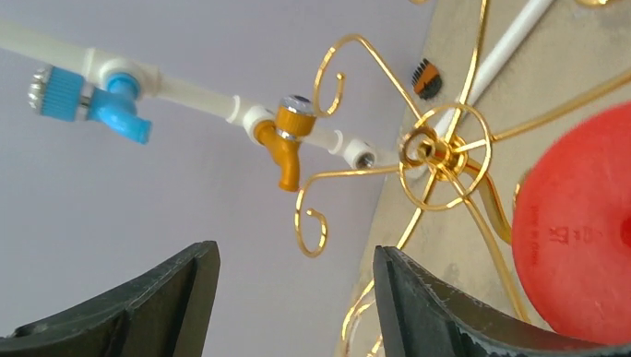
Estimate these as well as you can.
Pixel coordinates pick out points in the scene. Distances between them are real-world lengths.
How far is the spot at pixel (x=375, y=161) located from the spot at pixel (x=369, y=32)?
23.8cm.
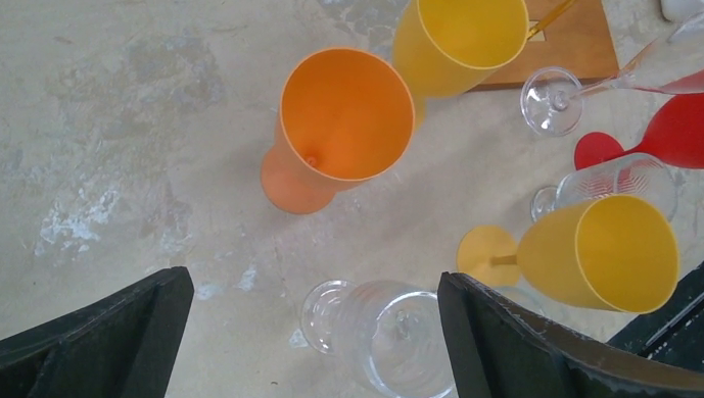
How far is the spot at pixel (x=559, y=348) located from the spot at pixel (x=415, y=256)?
35.4cm.
